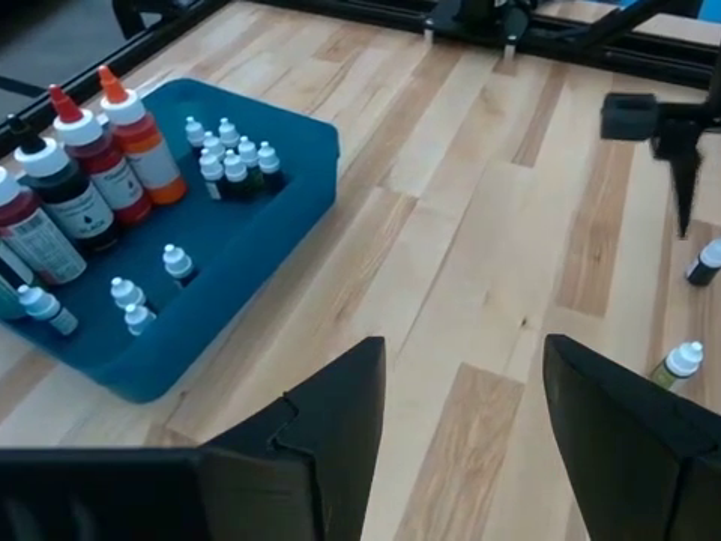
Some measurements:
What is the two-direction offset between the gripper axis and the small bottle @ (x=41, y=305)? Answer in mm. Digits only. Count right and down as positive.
[-269, 75]
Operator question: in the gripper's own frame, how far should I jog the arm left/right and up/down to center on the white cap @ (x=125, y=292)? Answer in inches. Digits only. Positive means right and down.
[-8.4, 2.6]
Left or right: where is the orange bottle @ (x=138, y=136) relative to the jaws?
left
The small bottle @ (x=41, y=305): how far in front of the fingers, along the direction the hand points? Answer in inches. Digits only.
7.9
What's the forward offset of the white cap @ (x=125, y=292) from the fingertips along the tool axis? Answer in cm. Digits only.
20.6
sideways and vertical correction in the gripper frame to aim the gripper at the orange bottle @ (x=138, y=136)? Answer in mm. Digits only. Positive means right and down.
[-238, -28]
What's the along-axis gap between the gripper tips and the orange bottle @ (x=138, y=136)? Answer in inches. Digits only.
11.8
